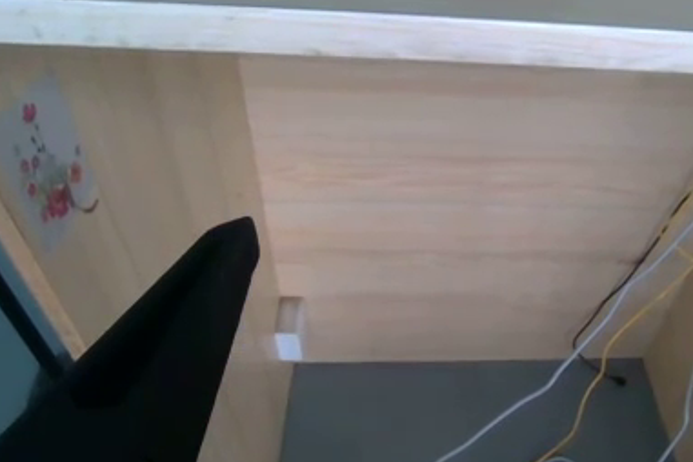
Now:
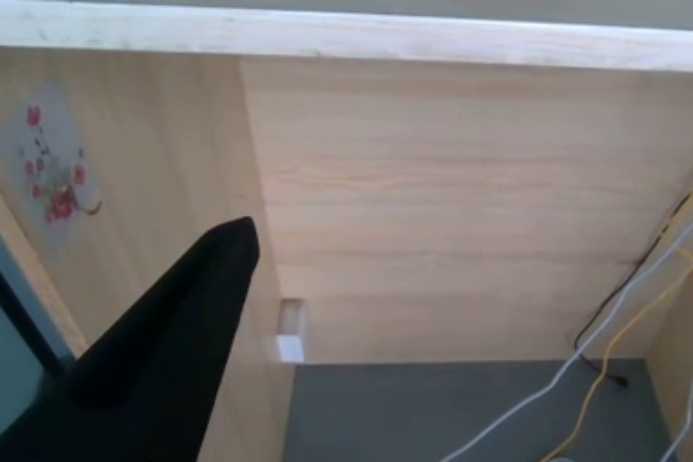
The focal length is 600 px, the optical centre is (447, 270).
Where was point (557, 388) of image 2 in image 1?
[555, 387]
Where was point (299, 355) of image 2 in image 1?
[297, 353]
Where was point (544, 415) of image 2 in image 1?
[542, 414]
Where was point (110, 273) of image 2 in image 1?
[106, 272]
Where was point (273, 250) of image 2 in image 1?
[272, 248]
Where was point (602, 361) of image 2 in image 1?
[601, 360]
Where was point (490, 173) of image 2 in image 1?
[489, 172]
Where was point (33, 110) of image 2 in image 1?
[29, 107]
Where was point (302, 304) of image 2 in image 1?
[301, 302]
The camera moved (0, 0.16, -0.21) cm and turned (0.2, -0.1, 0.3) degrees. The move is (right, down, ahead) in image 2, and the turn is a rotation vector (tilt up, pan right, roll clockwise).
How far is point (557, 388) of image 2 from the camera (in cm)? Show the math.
In image 1: (555, 387)
Lens distortion: small
Corrected for the turn = (555, 387) rotated by (-0.2, 0.1, -0.3) degrees = (557, 389)
Disparity in y = 389 - 388 = 1 px, too small to triangulate
Depth by eye: about 124.7 cm
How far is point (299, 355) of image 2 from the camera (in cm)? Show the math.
In image 1: (297, 353)
Lens distortion: small
Corrected for the turn = (297, 353) rotated by (-0.2, 0.1, -0.3) degrees = (298, 356)
Disparity in x = 298 - 299 = -1 px, too small to triangulate
Depth by eye: about 108.3 cm
